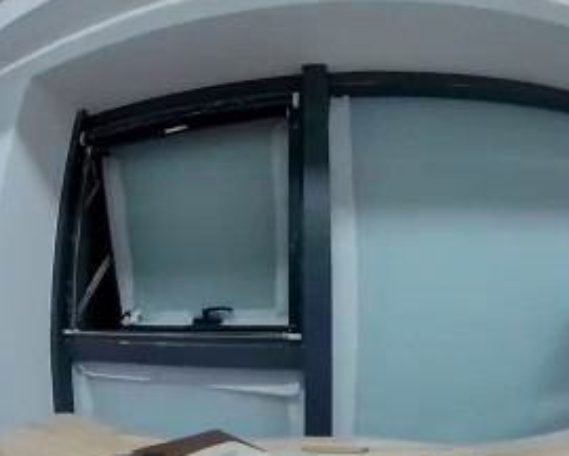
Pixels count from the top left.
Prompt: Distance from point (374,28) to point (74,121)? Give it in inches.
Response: 45.3

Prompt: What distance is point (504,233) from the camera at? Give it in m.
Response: 0.936

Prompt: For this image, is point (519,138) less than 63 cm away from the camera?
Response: No.

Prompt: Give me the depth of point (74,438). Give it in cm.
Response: 48.0

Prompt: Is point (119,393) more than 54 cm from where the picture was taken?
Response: Yes.

